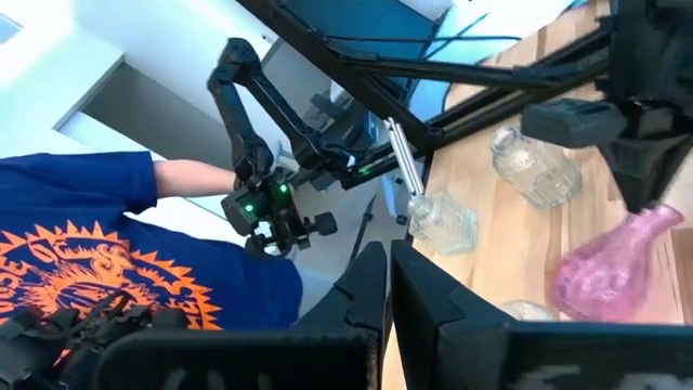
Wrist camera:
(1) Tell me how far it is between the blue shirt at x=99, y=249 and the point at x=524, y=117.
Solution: I get 61.0 cm.
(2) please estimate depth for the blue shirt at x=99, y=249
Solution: Around 54.1 cm.
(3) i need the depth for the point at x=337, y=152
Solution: I'd say 78.1 cm.
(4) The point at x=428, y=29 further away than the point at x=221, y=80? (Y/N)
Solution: Y
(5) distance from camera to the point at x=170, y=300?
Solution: Looks like 56.5 cm.
